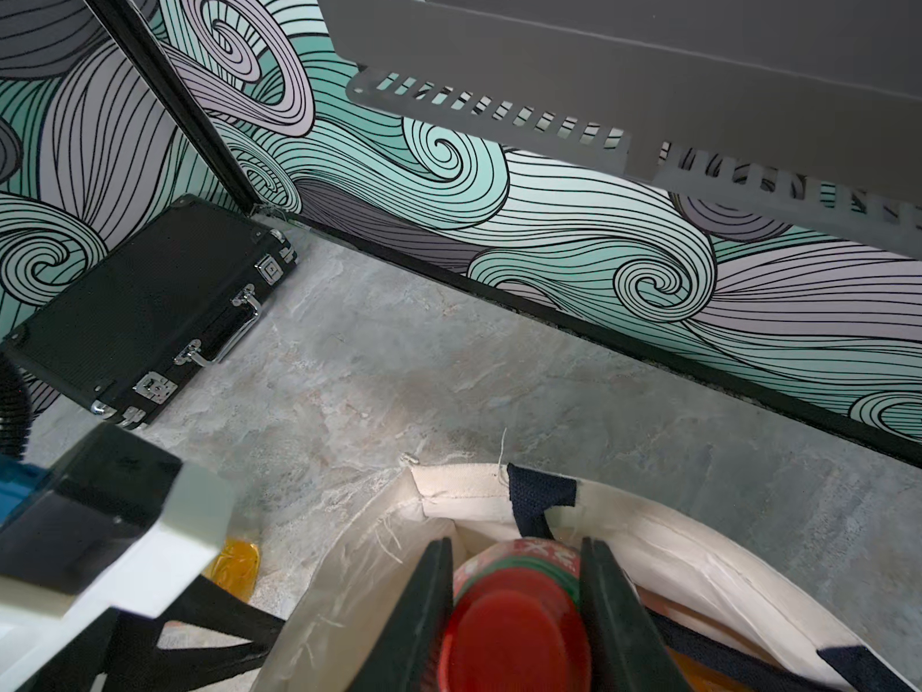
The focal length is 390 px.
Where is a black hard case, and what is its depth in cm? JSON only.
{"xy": [146, 312], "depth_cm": 50.2}
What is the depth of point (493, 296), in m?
0.61
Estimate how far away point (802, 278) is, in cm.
39.3
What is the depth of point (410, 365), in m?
0.54
